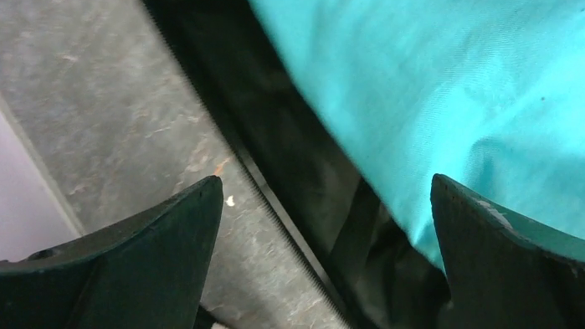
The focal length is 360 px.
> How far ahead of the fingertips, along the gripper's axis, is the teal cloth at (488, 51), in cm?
5.6 centimetres
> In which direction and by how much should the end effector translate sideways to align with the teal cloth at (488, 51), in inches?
3.0 inches right
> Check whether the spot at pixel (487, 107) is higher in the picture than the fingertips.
yes
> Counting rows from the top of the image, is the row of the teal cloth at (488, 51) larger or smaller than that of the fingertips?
smaller
